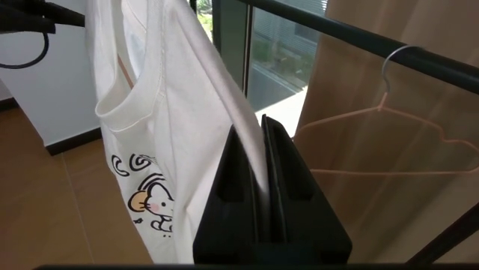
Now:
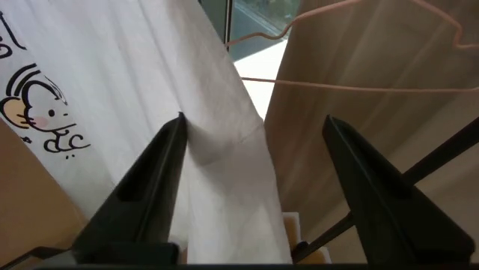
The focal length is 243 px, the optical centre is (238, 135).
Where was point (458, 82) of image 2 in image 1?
[451, 168]
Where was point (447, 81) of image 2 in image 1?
[442, 166]
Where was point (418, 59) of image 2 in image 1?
[413, 145]
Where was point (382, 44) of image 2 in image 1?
[379, 131]
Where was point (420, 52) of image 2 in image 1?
[414, 140]
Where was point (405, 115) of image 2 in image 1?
[410, 193]
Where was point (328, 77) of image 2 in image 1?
[335, 154]
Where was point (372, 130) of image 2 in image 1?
[382, 203]
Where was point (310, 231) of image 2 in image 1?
out of view
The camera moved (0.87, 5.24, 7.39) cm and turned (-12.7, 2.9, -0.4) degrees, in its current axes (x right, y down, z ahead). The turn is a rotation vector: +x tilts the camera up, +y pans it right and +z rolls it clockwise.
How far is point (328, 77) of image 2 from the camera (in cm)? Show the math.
Same point in image 1: (335, 154)
Lens distortion: small
Without the rotation = (335, 154) rotated by (12.7, -2.9, 0.4) degrees = (322, 101)
Parallax in y = 101 − 77 = 24 px
Pixels from centre = 101 − 135 = -34 px
Depth = (focal length × move down − pixels from centre × move ahead) ÷ parallax = (243 × 5.24 − (-34) × 7.39) ÷ 24 = (1273.32 − (-251.26)) ÷ 24 = 1524.58 ÷ 24 = 63.5 cm
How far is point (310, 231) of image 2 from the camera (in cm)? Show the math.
Same point in image 1: out of view, so can't triangulate
Estimated depth ≈ 111.1 cm
